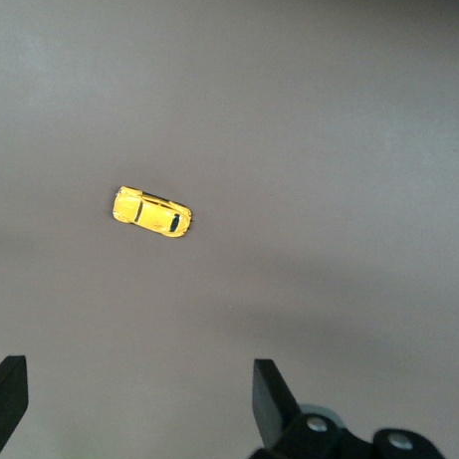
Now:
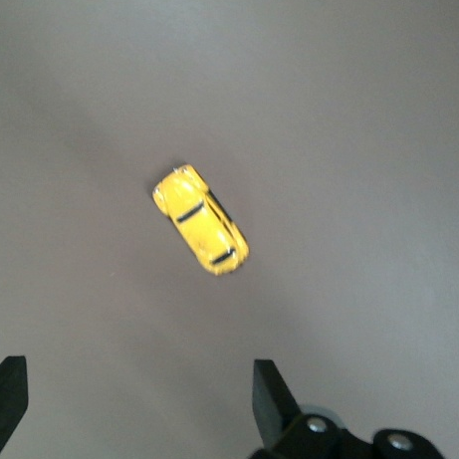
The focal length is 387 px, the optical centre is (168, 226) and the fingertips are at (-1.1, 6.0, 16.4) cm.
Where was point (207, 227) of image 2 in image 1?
[154, 213]
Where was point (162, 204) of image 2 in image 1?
[122, 218]
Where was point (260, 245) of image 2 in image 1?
[195, 203]
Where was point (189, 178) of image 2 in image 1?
[127, 194]
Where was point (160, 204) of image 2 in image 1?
[120, 219]
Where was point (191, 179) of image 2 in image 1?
[128, 193]
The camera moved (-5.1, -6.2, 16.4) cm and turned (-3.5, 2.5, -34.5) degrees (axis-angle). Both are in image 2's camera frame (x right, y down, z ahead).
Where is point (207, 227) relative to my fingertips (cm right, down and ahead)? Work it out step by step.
In image 1: (154, 213)
Lens distortion: small
Without the rotation = (154, 213) rotated by (3.5, -2.5, 34.5) degrees = (155, 180)
Disparity in x = 155 - 207 = -52 px
Pixels from centre = 155 - 168 = -13 px
Depth = (focal length * move right - pixels from centre * move ahead) / disparity = (387 * (-5.1) - (-13) * 16.4) / (-52) = (-1973.7 - (-213.2)) / (-52) = -1760.5 / (-52) = 33.9 cm
Right of the camera = (x - centre x) * depth / focal length = (207 - 168) * 33.9 / 387 = 3.4 cm
Down from the camera = (y - centre y) * depth / focal length = (227 - 226) * 33.9 / 387 = 0.1 cm
From the fingertips = (right, down, depth) - fingertips = (3.4, 0.1, 33.9) - (-1.1, 6.0, 16.4) = (4.5, -5.9, 17.5) cm
Between the fingers? no
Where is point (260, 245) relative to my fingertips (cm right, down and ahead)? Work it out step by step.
In image 1: (195, 203)
Lens distortion: small
Without the rotation = (195, 203) rotated by (3.5, -2.5, 34.5) degrees = (194, 195)
Disparity in x = 194 - 260 = -66 px
Pixels from centre = 194 - 168 = 26 px
Depth = (focal length * move right - pixels from centre * move ahead) / disparity = (387 * (-5.1) - 26 * 16.4) / (-66) = (-1973.7 - 426.4) / (-66) = -2400.1 / (-66) = 36.4 cm
Right of the camera = (x - centre x) * depth / focal length = (260 - 168) * 36.4 / 387 = 8.7 cm
Down from the camera = (y - centre y) * depth / focal length = (245 - 226) * 36.4 / 387 = 1.8 cm
From the fingertips = (right, down, depth) - fingertips = (8.7, 1.8, 36.4) - (-1.1, 6.0, 16.4) = (9.8, -4.2, 20.0) cm
Between the fingers? no
